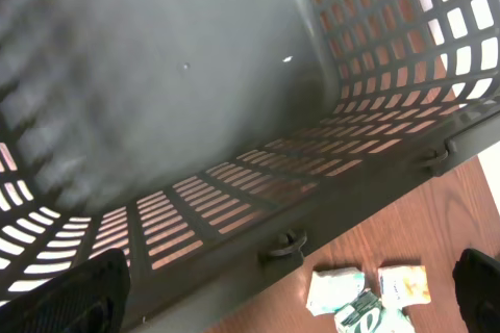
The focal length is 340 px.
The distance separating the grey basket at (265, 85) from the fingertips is 13.3 inches.
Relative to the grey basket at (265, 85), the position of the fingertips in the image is lower.
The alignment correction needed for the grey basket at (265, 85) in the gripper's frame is 1.2 inches left and 1.6 inches down.
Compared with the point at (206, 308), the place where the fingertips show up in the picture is higher.
